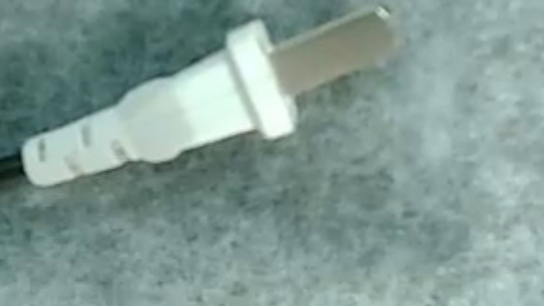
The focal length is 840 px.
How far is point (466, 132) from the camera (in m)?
0.127
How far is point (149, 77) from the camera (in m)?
0.124
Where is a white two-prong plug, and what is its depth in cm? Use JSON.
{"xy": [241, 91], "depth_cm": 10.4}
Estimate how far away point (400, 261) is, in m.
0.134
